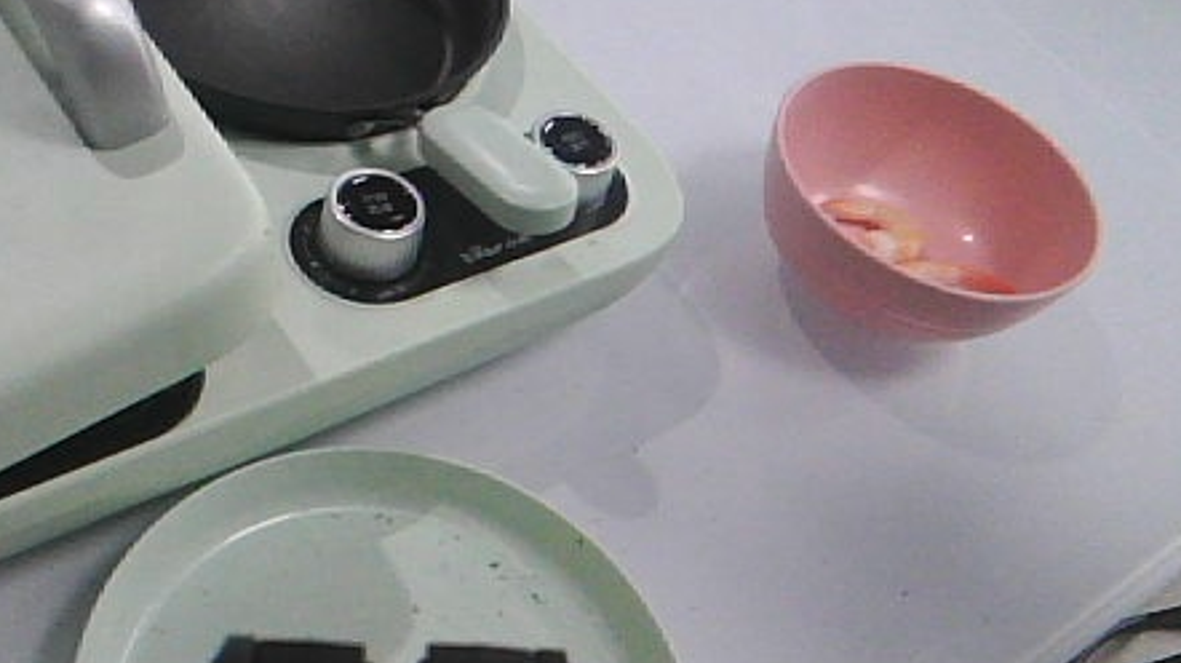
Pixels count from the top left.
- Suppose a toy car drives from the green plate near column 386, row 552 straight to the photo's left side. Does it have to cross the middle of the photo?
- No.
- Which side border of the image, right or left, has less space between it and the green plate near column 386, row 552?
- Left.
